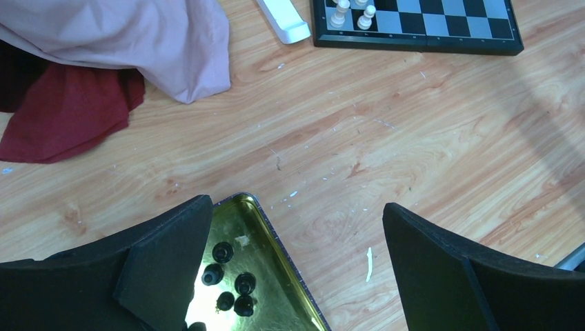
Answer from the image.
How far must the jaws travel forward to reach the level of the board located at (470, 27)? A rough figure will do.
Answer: 12 inches
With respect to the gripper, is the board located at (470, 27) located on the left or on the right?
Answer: Right
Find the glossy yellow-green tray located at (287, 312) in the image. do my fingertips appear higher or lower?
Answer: Higher
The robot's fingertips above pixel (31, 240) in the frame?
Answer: Yes
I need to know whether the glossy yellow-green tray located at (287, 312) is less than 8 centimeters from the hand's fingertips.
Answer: No
